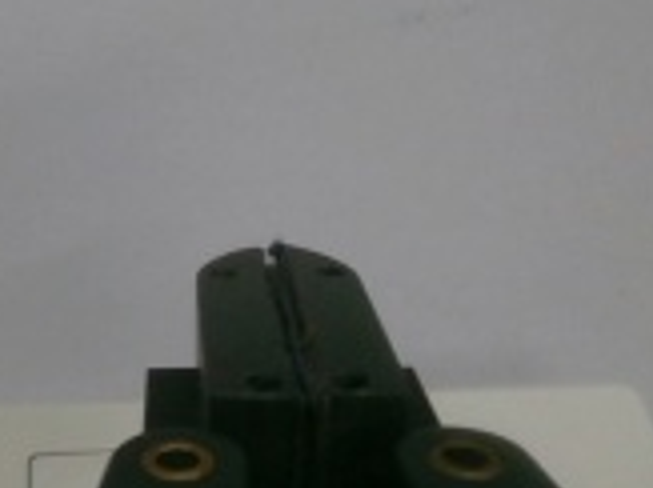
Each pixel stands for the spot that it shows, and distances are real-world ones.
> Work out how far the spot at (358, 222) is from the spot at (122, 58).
about 7.3 cm
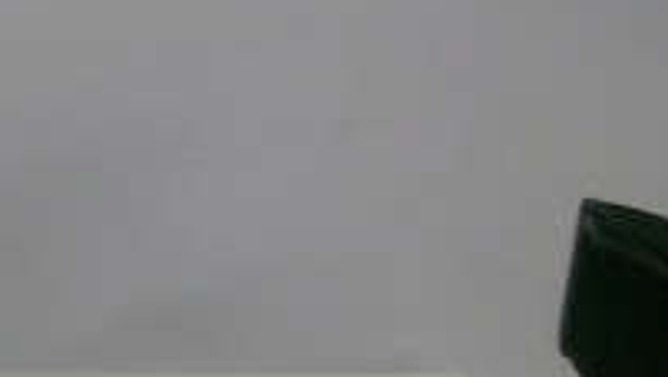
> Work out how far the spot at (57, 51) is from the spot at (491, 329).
about 19.9 cm
